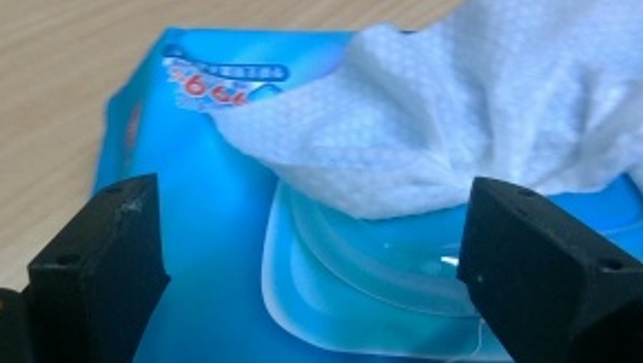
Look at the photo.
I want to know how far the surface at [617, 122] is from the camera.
171 millimeters
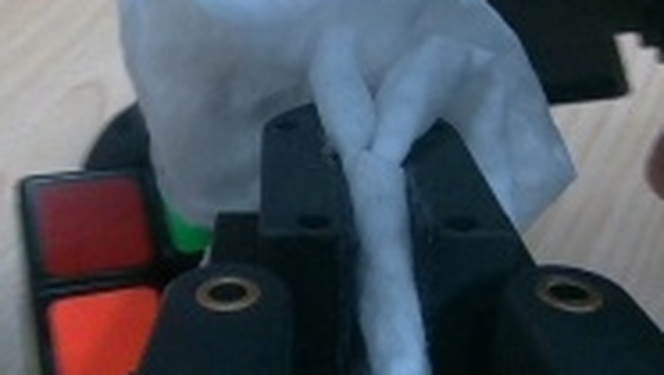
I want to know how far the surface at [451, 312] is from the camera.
77 millimeters
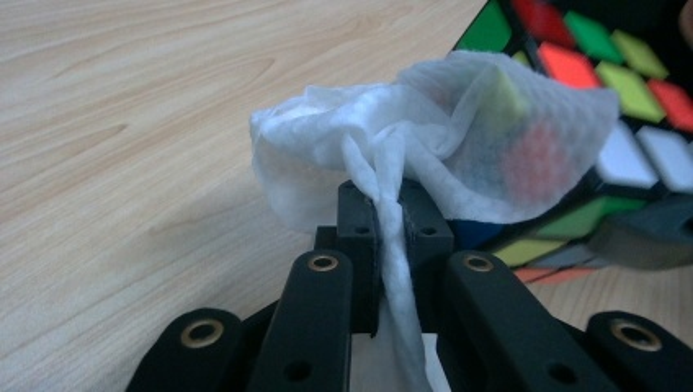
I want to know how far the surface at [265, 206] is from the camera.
163 millimeters
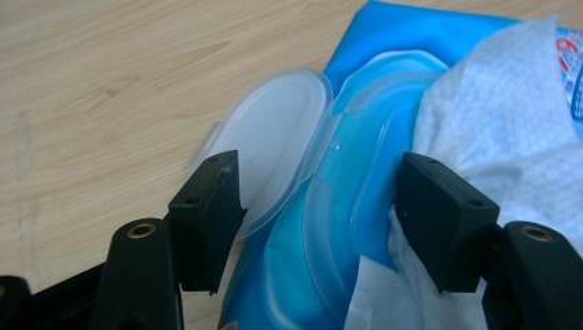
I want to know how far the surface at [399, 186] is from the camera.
102 millimeters
